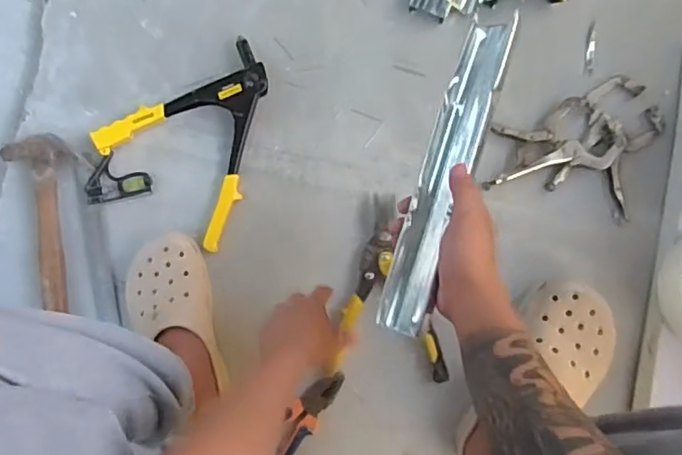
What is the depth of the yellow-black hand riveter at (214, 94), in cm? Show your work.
Endpoints: (247, 40), (90, 202)
True size ≈ 30.5 cm
Apparent size = √((247 − 90)² + (202 − 40)²) = 226 px
Focal length ≈ 560 px
Distance = focal length × true size ÷ apparent size = 560 × 30.5 ÷ 226 = 75.6 cm
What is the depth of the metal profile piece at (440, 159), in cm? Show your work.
Endpoints: (492, 23), (397, 333)
True size ≈ 30.3 cm
Apparent size = √((492 − 397)² + (333 − 23)²) = 324 px
Distance = focal length × true size ÷ apparent size = 560 × 30.3 ÷ 324 = 52.4 cm
